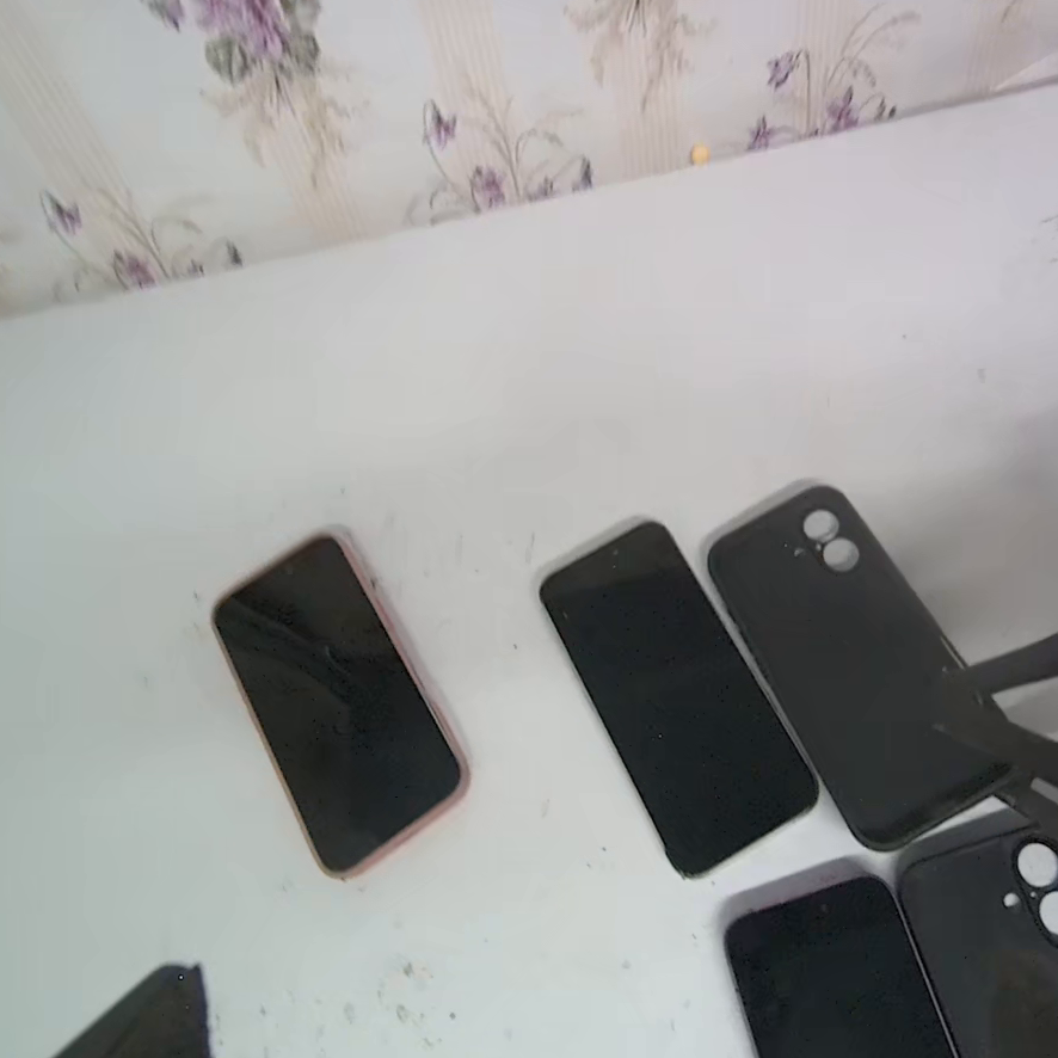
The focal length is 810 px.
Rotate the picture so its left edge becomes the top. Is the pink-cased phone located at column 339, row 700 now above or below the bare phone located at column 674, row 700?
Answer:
above
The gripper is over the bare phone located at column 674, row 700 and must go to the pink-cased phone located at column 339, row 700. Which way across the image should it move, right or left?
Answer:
left
